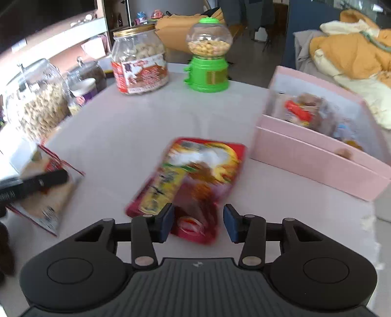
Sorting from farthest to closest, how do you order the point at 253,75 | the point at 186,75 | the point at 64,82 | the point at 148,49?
the point at 253,75, the point at 64,82, the point at 186,75, the point at 148,49

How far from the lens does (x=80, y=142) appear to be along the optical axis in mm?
264

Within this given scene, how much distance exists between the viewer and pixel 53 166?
18.0cm

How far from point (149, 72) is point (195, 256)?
1.072 feet

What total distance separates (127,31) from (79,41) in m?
1.97

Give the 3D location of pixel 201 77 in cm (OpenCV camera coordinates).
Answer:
(0.8, -17.2, 32.7)

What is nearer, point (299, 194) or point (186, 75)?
point (299, 194)

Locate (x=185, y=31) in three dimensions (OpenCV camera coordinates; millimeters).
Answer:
(-100, -1079, 1183)

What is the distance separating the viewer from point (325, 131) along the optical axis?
0.20 meters

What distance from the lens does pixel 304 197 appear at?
0.617 ft

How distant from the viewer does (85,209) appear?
18.5 cm

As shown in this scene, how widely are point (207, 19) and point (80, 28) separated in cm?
206.9

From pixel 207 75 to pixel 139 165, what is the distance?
218 mm

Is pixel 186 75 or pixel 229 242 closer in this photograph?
pixel 229 242

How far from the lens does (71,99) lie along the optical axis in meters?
0.47

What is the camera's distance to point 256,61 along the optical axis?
1988 mm

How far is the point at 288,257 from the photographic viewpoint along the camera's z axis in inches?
2.15
